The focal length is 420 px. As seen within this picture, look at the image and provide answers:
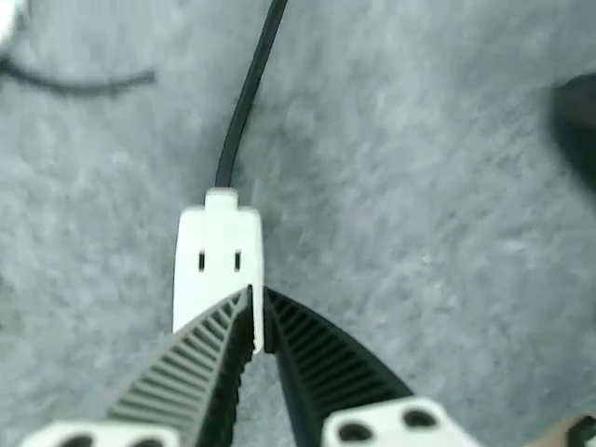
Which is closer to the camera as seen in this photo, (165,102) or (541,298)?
(165,102)

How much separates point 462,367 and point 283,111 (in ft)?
0.390

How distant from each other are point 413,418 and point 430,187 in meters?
0.098

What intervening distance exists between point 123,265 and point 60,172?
3.5 cm

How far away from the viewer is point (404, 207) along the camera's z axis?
152mm

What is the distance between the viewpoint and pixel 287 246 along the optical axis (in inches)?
5.78

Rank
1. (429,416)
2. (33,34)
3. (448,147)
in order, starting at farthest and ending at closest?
(448,147)
(33,34)
(429,416)

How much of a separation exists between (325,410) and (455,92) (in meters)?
0.118

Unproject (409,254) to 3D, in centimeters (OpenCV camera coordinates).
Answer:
(4.4, 1.3, 15.5)

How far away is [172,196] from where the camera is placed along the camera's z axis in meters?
0.138

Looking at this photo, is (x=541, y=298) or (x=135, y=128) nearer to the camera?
(x=135, y=128)

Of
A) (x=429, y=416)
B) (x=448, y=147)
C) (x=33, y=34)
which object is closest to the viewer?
(x=429, y=416)

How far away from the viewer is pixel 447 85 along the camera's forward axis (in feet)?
0.482

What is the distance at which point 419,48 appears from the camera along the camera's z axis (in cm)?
14.4

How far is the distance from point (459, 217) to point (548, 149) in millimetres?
42

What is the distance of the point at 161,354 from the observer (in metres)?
0.089

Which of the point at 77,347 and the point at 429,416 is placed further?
the point at 77,347

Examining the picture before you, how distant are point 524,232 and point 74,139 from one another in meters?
0.162

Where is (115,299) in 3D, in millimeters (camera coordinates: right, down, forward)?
(-57, 27, 142)

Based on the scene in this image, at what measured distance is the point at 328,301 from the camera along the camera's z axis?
152 millimetres

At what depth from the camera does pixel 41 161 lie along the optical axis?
133 mm

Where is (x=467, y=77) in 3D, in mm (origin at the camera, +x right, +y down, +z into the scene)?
(62, -49, 148)

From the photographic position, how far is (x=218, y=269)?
0.129 m
